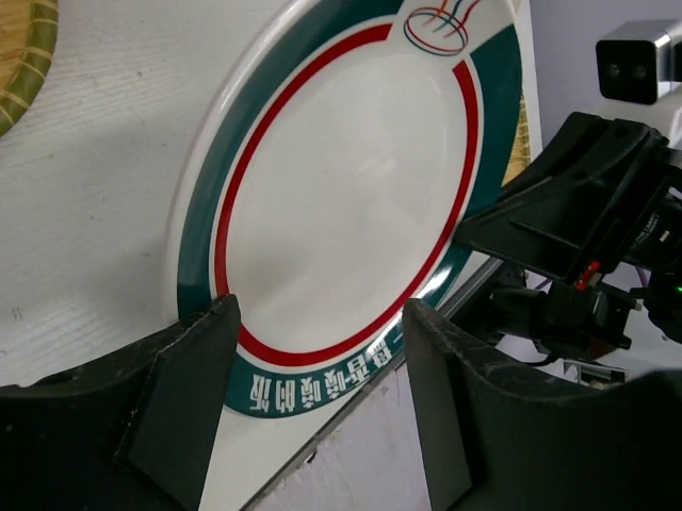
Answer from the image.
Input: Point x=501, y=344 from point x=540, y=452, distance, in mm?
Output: 585mm
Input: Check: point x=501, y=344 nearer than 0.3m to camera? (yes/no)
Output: No
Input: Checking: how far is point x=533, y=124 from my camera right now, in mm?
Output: 596mm
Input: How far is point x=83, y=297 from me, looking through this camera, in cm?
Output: 22.1cm
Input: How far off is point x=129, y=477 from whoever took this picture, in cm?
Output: 7.6cm
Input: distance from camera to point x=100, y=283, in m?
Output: 0.226m
